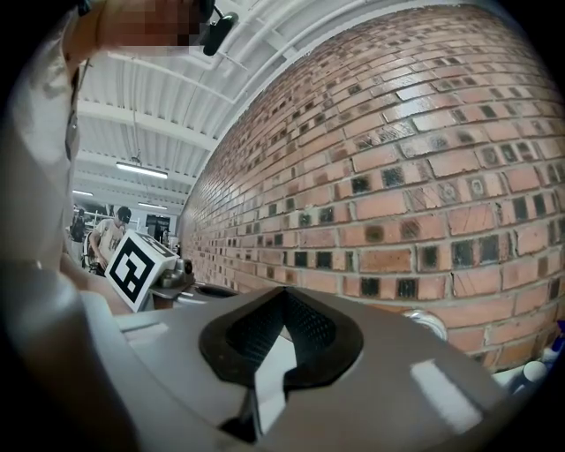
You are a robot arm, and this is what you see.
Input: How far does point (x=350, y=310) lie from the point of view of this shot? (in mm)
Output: 65 mm
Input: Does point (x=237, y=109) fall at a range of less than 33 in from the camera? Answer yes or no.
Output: no
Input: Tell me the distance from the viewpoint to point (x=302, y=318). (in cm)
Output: 8 cm
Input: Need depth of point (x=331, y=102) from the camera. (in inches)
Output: 15 in
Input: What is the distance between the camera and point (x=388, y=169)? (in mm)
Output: 251 mm
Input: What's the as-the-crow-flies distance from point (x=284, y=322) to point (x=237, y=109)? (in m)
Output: 2.27 m
